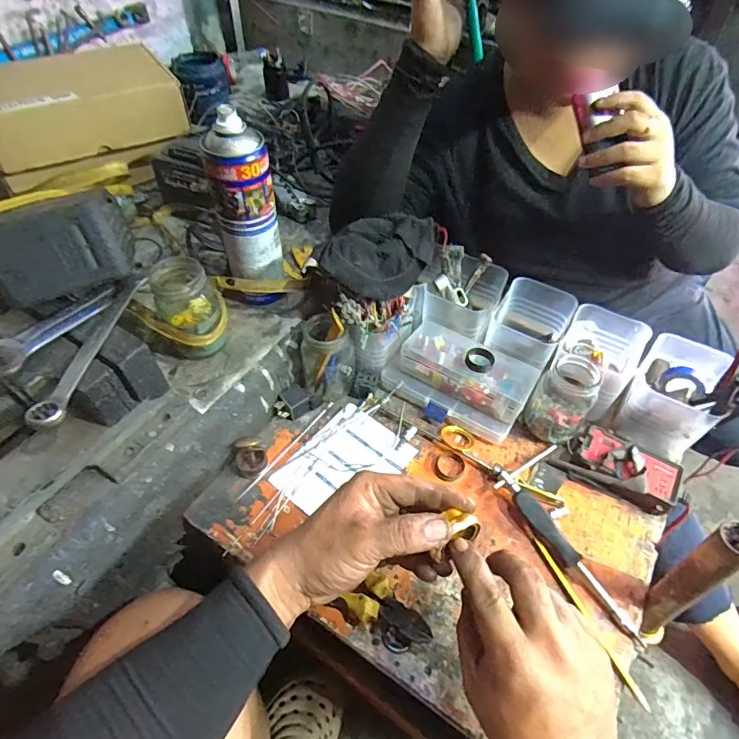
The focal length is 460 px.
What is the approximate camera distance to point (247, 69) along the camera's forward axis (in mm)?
1062

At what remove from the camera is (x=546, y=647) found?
0.301 metres

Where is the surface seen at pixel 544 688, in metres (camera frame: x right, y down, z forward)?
(0.109, 0.200, 0.288)

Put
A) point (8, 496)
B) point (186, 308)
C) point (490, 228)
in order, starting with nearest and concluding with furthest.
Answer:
point (8, 496)
point (186, 308)
point (490, 228)

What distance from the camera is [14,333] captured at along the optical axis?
1.390 feet

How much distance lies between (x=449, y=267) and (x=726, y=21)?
1676mm

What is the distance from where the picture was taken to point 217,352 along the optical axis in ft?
1.773

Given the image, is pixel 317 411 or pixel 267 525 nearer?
pixel 267 525

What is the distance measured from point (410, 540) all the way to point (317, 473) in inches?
8.90

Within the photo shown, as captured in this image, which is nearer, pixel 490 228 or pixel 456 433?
pixel 456 433

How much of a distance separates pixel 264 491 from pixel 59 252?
30.6 cm

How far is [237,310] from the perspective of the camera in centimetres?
59.3

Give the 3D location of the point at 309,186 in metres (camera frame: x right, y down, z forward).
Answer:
(-0.101, -0.308, 0.776)

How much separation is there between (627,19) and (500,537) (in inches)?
25.93

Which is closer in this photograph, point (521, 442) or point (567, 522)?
point (567, 522)

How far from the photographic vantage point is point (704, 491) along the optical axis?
104.4 centimetres

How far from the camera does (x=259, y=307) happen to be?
23.41 inches

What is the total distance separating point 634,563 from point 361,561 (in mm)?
320

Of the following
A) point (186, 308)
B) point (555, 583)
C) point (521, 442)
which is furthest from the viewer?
point (521, 442)

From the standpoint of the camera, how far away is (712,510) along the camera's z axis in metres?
1.027

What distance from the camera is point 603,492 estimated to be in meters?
0.518

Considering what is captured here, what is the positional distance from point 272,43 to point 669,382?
1056mm

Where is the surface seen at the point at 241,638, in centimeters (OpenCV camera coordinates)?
(-9.1, 19.1, 32.8)
